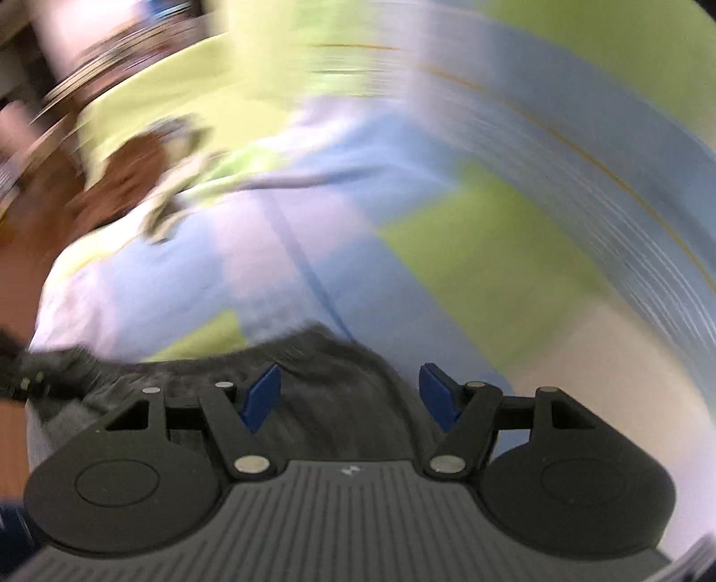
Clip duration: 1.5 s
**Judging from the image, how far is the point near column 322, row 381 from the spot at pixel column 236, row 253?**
Somewhere around 0.17 m.

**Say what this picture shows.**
A robot or hand-held gripper is over a dark grey piece of fabric lying on a bed with patchwork-coloured bedding.

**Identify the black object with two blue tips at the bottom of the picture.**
It is the gripper.

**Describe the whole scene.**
A black gripper with blue tips is at the bottom of the view, in front of a dark grey cloth item on a bed. The bedding has blue, green, white and pale pink patches, and some crumpled brown and beige fabric lies further back. The background at the upper left is blurry, with a brownish floor visible.

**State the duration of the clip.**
The clip lasts 1.5 s.

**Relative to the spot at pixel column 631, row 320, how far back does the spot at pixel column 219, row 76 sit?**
That's about 0.67 m.

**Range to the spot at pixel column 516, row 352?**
0.23 m from the camera.

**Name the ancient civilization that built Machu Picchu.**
The Inca

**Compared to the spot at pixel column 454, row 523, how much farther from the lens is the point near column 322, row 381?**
Depth difference is 0.17 m.

